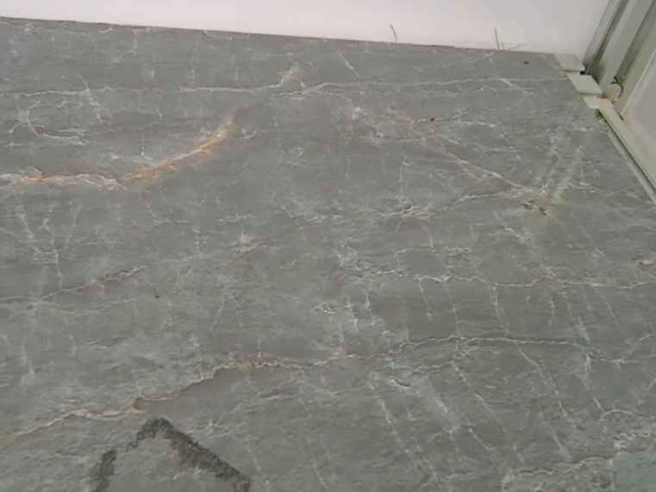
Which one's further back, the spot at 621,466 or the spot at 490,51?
The spot at 490,51.
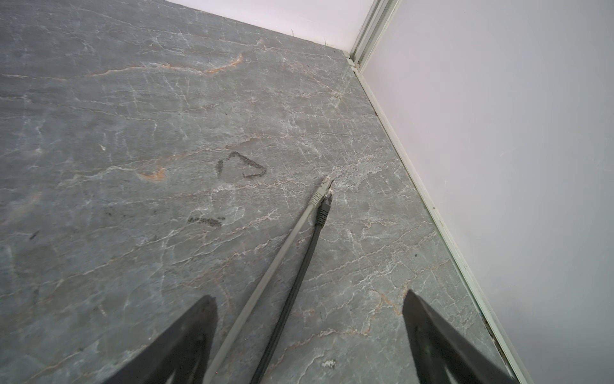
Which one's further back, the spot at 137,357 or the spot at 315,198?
The spot at 315,198.
